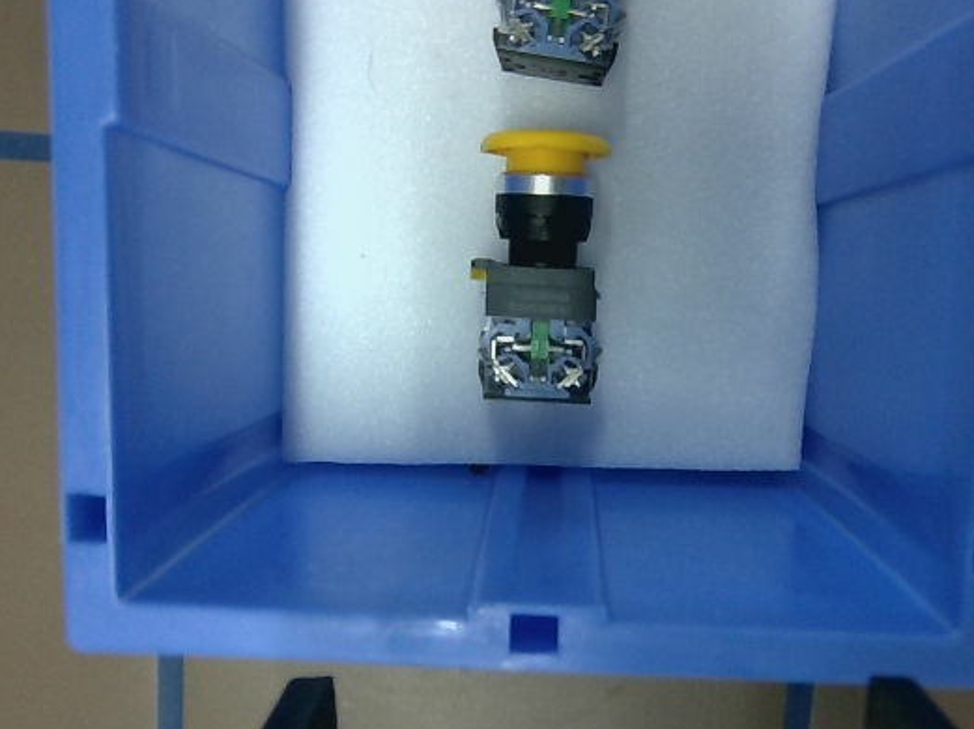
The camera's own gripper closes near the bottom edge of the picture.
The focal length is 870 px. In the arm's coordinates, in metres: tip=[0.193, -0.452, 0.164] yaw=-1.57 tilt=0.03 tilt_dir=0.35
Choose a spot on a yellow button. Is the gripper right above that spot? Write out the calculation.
Yellow button: at (541, 286)
Spot straight below the gripper: (602, 643)
Offset right in the picture ≈ -0.013 m
Offset up in the picture ≈ 0.077 m
Picture right, in the arm's axes = (cos(yaw), sin(yaw)) = (cos(-1.57), sin(-1.57)) = (0.001, -1.000)
Picture up, in the arm's axes = (-sin(yaw), cos(yaw)) = (1.000, 0.001)
Move = offset right × picture right + offset up × picture up = -0.013 × (0.001, -1.000) + 0.077 × (1.000, 0.001) = (0.077, 0.013) m
Target = tip + move = (0.193, -0.452) + (0.077, 0.013) = (0.270, -0.439) m
Length of the move = √(0.077² + 0.013²) = 0.078 m
Lined up (within 0.02 m)? 0.078 ≥ 0.02, so no
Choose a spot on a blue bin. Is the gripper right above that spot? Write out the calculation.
Blue bin: at (182, 305)
Spot straight below the gripper: (602, 643)
Offset right in the picture ≈ -0.100 m
Offset up in the picture ≈ 0.074 m
Picture right, in the arm's axes = (cos(yaw), sin(yaw)) = (cos(-1.57), sin(-1.57)) = (0.001, -1.000)
Picture up, in the arm's axes = (-sin(yaw), cos(yaw)) = (1.000, 0.001)
Move = offset right × picture right + offset up × picture up = -0.100 × (0.001, -1.000) + 0.074 × (1.000, 0.001) = (0.074, 0.100) m
Target = tip + move = (0.193, -0.452) + (0.074, 0.100) = (0.267, -0.352) m
Length of the move = √(0.074² + 0.100²) = 0.124 m
Lined up (within 0.02 m)? 0.124 ≥ 0.02, so no
